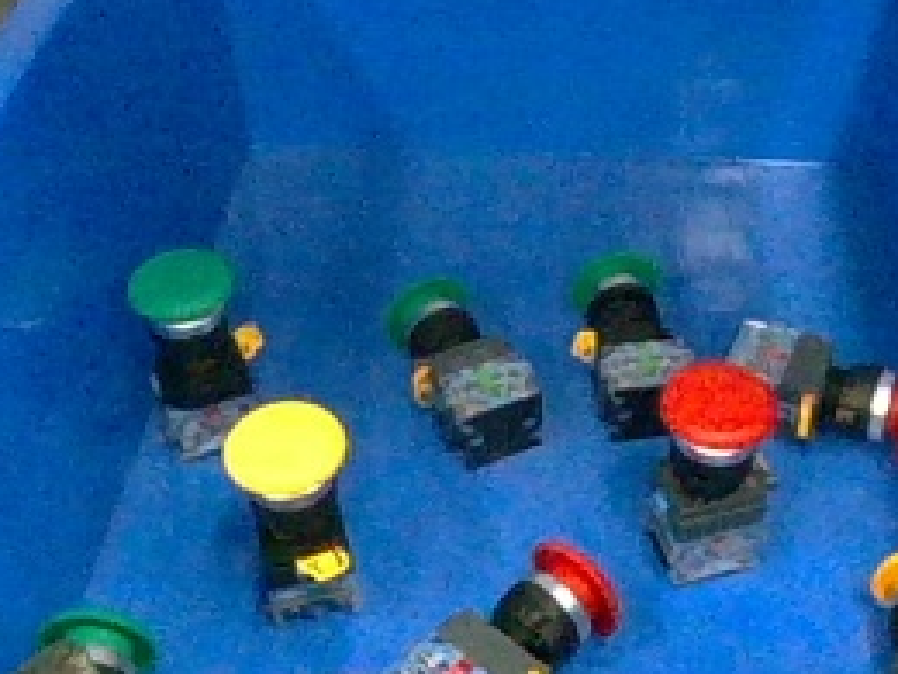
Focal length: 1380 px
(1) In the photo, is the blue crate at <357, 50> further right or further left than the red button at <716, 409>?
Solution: Left
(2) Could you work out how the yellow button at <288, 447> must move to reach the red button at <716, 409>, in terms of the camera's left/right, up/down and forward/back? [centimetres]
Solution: 14.4 cm to the right, 1.2 cm up and 1.6 cm forward
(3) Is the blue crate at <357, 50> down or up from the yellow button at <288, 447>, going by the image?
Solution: Up
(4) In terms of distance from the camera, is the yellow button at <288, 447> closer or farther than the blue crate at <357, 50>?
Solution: Closer
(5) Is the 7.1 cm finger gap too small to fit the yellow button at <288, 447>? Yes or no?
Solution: No
